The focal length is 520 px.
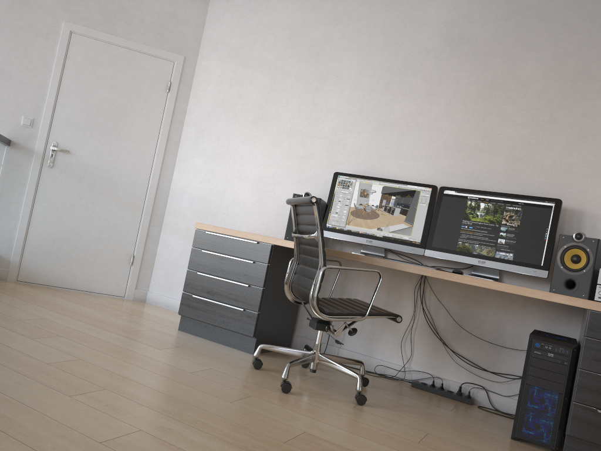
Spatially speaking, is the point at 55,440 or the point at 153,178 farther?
the point at 153,178

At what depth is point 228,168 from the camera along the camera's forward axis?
423 cm

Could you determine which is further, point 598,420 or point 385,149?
point 385,149

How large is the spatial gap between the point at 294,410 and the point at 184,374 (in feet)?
1.93

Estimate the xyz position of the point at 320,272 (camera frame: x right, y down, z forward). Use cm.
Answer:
(10, 23, 259)

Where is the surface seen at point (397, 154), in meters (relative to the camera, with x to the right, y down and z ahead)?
(0.67, -0.49, 3.59)

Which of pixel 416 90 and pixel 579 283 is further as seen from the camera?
pixel 416 90

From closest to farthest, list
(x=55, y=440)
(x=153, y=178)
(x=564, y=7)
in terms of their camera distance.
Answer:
(x=55, y=440)
(x=564, y=7)
(x=153, y=178)

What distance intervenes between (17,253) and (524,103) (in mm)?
3882

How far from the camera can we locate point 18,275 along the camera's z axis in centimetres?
415

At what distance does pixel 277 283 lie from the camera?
11.2 feet

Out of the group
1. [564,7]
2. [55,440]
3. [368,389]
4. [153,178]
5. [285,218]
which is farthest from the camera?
[153,178]

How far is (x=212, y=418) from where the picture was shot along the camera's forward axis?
205 cm

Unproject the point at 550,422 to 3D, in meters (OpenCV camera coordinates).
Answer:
(1.19, 0.94, 2.49)

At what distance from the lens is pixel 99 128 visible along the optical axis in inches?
169

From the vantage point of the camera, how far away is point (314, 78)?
3968mm

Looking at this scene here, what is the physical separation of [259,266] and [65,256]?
1916 millimetres

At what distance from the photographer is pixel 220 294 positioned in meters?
3.39

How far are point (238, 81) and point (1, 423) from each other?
325cm

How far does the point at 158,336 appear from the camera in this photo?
3.25 metres

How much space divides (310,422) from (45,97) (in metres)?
3.41

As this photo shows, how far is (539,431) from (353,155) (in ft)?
6.85

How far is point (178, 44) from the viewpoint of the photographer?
4474mm
